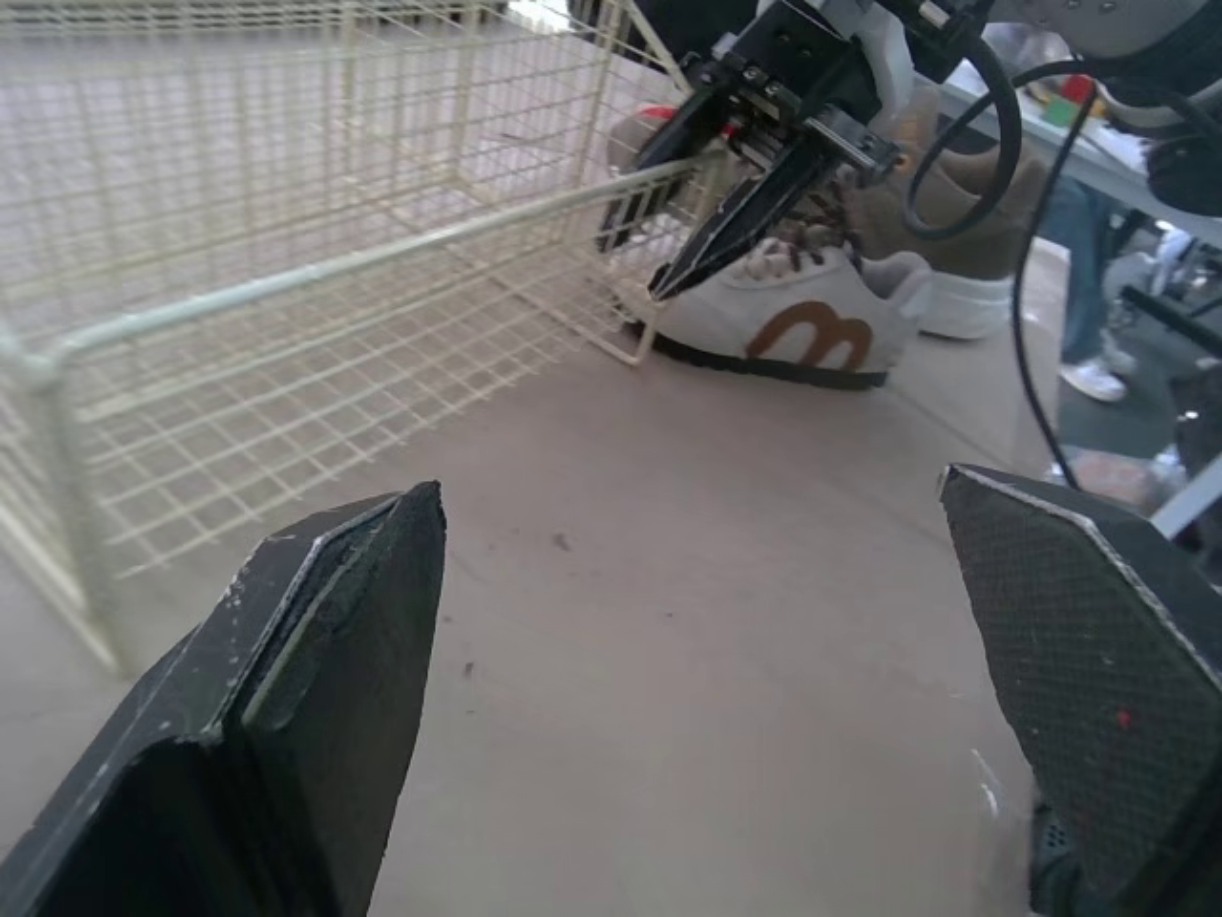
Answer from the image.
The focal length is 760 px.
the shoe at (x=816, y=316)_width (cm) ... 6.7
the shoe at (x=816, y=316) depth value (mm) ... 362
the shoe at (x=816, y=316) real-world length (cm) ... 12.7
